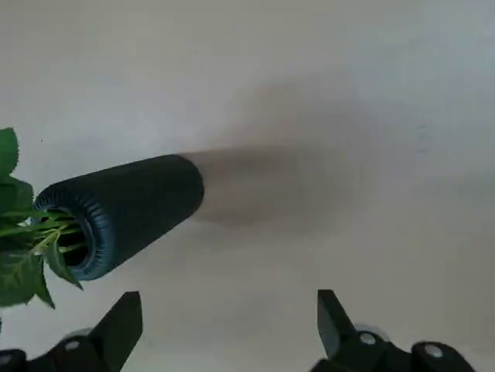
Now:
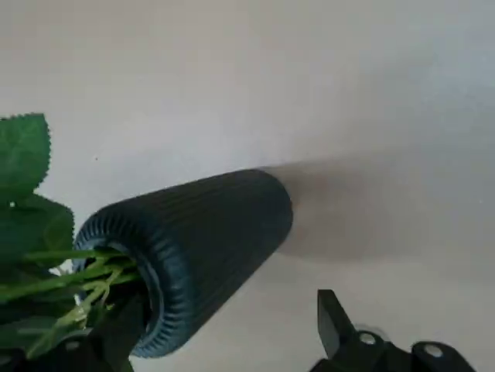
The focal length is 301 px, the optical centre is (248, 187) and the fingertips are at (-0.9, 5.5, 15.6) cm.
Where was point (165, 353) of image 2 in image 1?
[99, 276]
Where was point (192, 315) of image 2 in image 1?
[115, 251]
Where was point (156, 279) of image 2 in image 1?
[90, 229]
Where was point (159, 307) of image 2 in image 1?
[92, 246]
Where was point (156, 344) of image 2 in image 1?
[92, 269]
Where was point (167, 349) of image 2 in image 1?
[99, 272]
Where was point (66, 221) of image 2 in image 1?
[27, 192]
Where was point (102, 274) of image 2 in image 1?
[54, 226]
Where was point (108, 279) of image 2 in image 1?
[58, 228]
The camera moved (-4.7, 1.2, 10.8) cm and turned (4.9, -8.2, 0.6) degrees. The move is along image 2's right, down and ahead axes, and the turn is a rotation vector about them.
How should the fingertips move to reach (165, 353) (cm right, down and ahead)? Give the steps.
In image 1: (99, 276)
Lens distortion: small
Corrected for the turn = (99, 276) rotated by (-4.9, 8.2, -0.6) degrees = (147, 300)
Parallax in y = 300 − 353 = -53 px
Pixels from centre = 300 − 187 = 113 px
Depth = (focal length × move down − pixels from centre × move ahead) ÷ parallax = (301 × 1.2 − 113 × 10.8) ÷ (-53) = (361.2 − 1220.4) ÷ (-53) = -859.2 ÷ (-53) = 16.2 cm
Right of the camera ≈ -4.5 cm
Down from the camera ≈ 9.1 cm
Offset = (right, down, depth) − fingertips = (-4.5, 9.1, 16.2) − (-0.9, 5.5, 15.6) = (-3.6, 3.6, 0.6) cm
Is that point where the fingertips would close? no
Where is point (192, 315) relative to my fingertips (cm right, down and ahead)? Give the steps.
In image 1: (115, 251)
Lens distortion: small
Corrected for the turn = (115, 251) rotated by (-4.9, 8.2, -0.6) degrees = (162, 276)
Parallax in y = 276 − 315 = -39 px
Pixels from centre = 276 − 187 = 89 px
Depth = (focal length × move down − pixels from centre × move ahead) ÷ parallax = (301 × 1.2 − 89 × 10.8) ÷ (-39) = (361.2 − 961.2) ÷ (-39) = -600 ÷ (-39) = 15.4 cm
Right of the camera = (x − centre x) × depth ÷ focal length = (192 − 248) × 15.4 ÷ 301 = -2.9 cm
Down from the camera = (y − centre y) × depth ÷ focal length = (315 − 187) × 15.4 ÷ 301 = 6.5 cm
Offset = (right, down, depth) − fingertips = (-2.9, 6.5, 15.4) − (-0.9, 5.5, 15.6) = (-2.0, 1.0, -0.2) cm
Is that point where the fingertips would close? maybe
